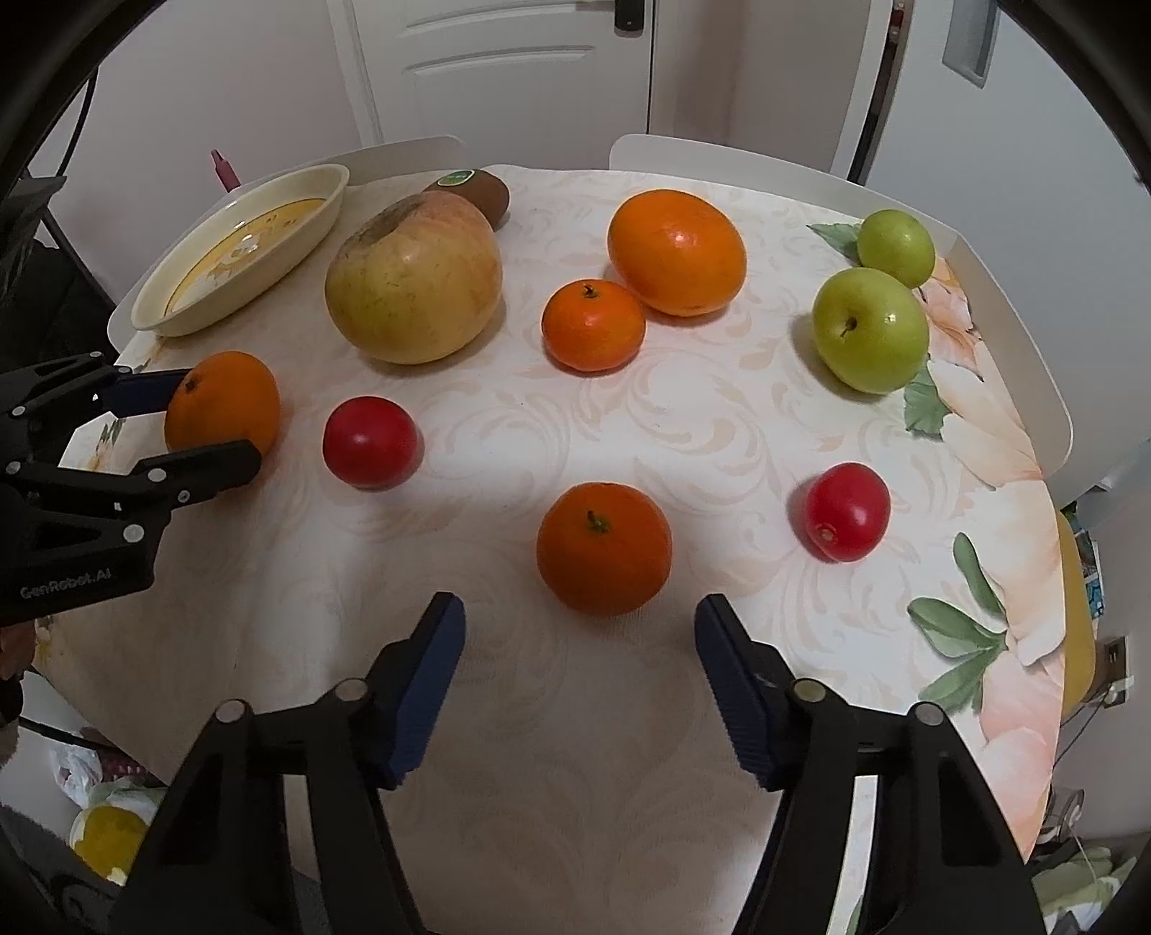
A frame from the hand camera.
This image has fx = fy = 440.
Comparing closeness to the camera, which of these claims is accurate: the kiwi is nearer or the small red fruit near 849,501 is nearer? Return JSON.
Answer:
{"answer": "the small red fruit is nearer"}
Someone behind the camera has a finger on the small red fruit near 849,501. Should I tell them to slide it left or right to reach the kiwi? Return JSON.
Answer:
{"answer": "left"}
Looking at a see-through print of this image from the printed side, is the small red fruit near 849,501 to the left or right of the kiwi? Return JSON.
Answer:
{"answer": "right"}
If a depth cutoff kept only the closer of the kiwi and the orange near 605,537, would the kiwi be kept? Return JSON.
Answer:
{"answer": "no"}
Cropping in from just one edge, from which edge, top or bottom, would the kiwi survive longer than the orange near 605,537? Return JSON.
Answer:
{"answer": "bottom"}
